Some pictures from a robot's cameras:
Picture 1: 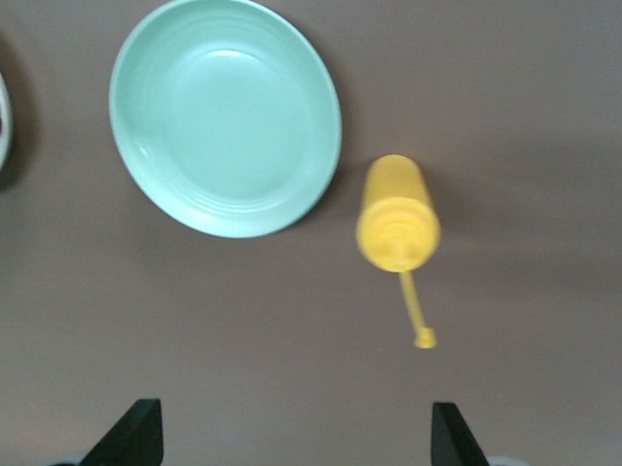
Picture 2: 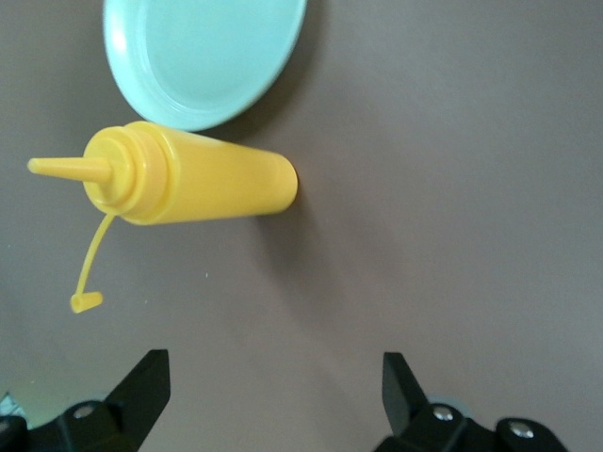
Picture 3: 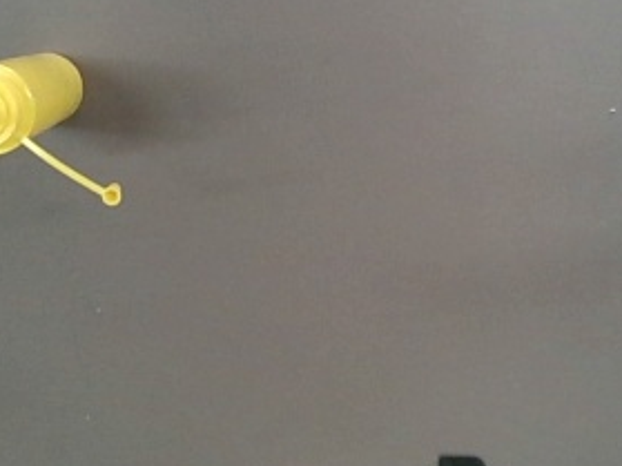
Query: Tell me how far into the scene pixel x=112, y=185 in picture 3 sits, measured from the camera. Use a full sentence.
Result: In camera coordinates, pixel x=112, y=185 in picture 3 has a depth of 57.1 cm.
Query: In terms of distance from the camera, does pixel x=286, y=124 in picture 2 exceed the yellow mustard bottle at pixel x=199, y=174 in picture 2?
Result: yes
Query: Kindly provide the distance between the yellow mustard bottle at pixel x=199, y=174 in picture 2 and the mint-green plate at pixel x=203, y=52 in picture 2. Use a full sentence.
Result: The yellow mustard bottle at pixel x=199, y=174 in picture 2 and the mint-green plate at pixel x=203, y=52 in picture 2 sit about 18.5 cm from each other.
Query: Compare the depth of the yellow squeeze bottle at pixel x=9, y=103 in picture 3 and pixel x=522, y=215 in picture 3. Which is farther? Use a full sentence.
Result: Between the yellow squeeze bottle at pixel x=9, y=103 in picture 3 and pixel x=522, y=215 in picture 3, the greater distance from the camera belongs to pixel x=522, y=215 in picture 3.
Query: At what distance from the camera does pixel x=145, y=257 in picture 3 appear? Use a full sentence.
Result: From where the picture was taken, pixel x=145, y=257 in picture 3 is about 59.8 cm away.
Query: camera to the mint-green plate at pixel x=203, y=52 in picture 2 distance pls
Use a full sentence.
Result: The picture puts the mint-green plate at pixel x=203, y=52 in picture 2 at a depth of 30.7 cm.
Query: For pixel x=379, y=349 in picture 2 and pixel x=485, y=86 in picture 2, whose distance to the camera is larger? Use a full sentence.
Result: As for pixel x=379, y=349 in picture 2 and pixel x=485, y=86 in picture 2, the farther away is pixel x=379, y=349 in picture 2.
